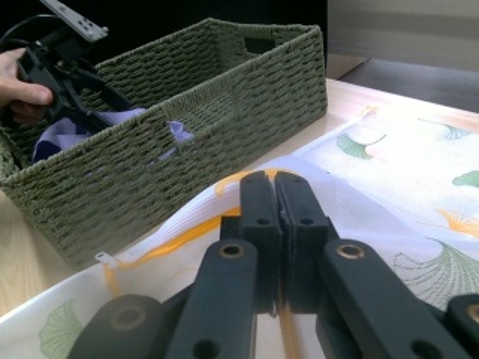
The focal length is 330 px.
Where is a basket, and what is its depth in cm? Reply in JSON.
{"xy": [225, 77], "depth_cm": 34.3}
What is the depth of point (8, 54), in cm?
36.2
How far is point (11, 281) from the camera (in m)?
0.342
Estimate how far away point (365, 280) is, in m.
0.060
